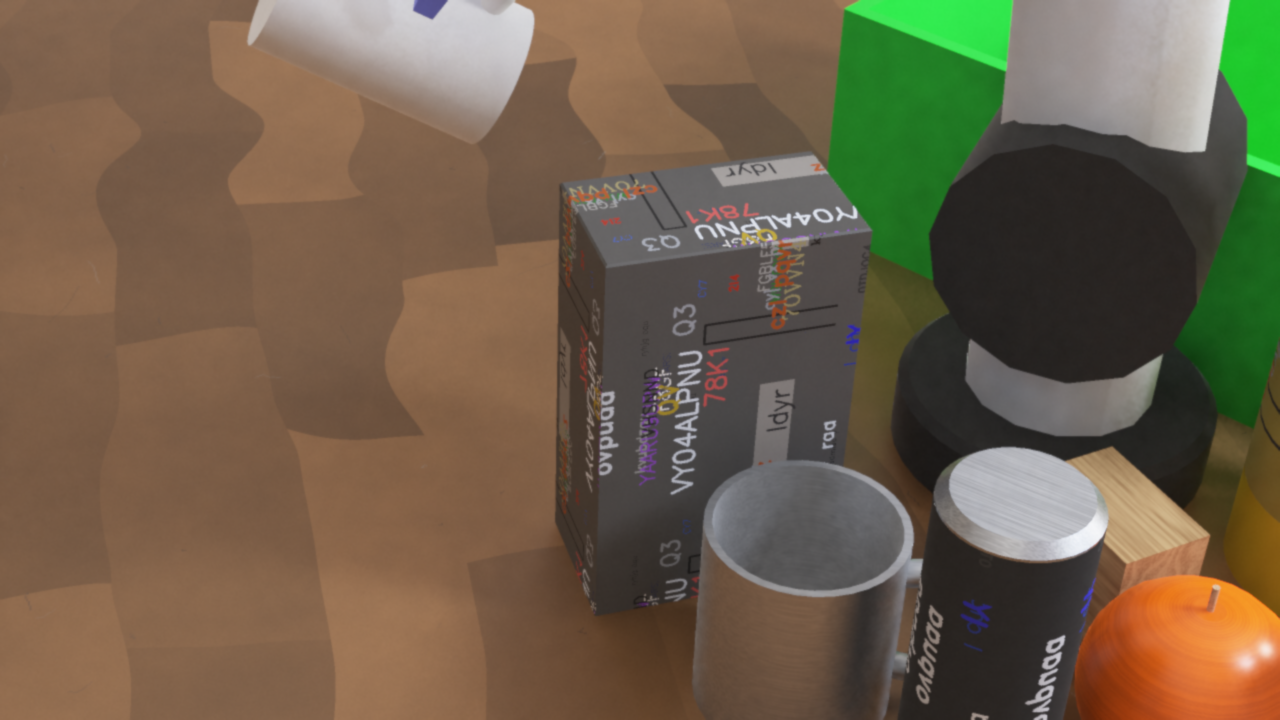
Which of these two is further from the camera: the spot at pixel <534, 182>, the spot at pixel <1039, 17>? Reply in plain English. The spot at pixel <534, 182> is more distant.
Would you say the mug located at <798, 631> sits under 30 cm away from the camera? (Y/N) N
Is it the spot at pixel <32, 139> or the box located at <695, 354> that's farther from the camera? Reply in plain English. That's the spot at pixel <32, 139>.
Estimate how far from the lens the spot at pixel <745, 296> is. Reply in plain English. 66.4 cm or so.
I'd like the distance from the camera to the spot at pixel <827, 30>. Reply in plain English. Maybe 115.2 cm.
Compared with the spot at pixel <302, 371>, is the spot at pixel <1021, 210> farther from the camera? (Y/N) N
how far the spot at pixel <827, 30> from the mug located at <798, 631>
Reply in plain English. I'd say 59.0 cm.
